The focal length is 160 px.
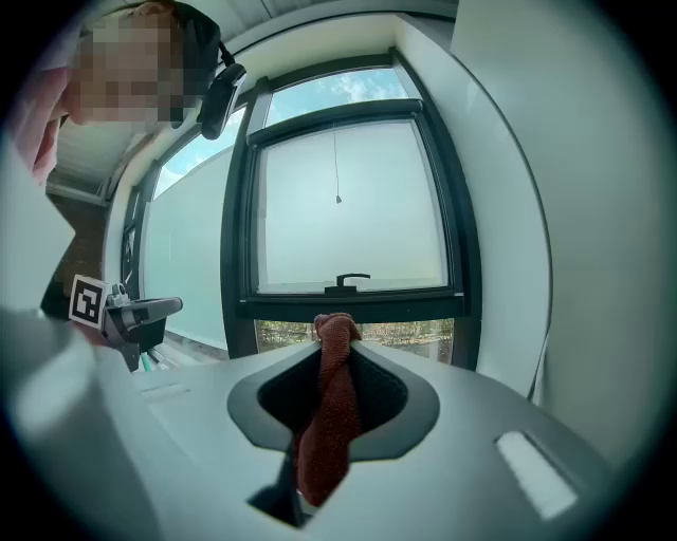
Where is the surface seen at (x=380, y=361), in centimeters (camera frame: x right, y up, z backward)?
(2.1, -4.9, -7.2)

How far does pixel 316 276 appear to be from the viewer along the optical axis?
0.643 metres

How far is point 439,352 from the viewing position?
1.800 feet

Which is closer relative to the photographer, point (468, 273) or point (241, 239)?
point (468, 273)

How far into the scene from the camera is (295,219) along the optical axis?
67.9cm

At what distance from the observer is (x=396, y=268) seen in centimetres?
58.3

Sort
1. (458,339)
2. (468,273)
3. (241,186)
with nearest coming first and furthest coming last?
(468,273) < (458,339) < (241,186)

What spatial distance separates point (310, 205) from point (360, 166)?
0.916ft

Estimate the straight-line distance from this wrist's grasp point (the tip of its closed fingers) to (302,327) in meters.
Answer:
0.585

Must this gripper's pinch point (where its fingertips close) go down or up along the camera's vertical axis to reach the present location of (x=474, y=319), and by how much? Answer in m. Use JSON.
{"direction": "down", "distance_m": 0.126}

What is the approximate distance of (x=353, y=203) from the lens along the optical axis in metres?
0.628

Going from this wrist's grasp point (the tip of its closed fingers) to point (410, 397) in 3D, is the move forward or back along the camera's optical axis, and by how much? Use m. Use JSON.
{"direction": "back", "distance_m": 0.061}

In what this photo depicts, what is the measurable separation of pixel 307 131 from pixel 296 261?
61.9cm

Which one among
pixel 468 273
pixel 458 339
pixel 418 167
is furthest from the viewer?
pixel 418 167

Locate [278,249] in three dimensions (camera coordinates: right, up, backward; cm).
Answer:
(-26.3, 6.8, -68.7)

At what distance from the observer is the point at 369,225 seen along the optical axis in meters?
0.611

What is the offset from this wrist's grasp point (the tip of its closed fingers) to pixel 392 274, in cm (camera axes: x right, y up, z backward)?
(21.5, 1.9, -47.7)

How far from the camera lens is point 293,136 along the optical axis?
638mm

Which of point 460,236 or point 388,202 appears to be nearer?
point 460,236

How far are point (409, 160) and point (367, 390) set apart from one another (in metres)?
0.793

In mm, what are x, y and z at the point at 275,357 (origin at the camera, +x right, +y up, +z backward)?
(-33, -49, -75)

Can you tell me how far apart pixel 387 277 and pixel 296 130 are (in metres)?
0.789

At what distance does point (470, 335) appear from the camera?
0.419 meters

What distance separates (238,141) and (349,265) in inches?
35.29

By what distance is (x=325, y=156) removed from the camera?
0.668m

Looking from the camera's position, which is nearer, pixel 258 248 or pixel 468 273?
pixel 468 273

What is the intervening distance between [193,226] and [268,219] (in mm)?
643
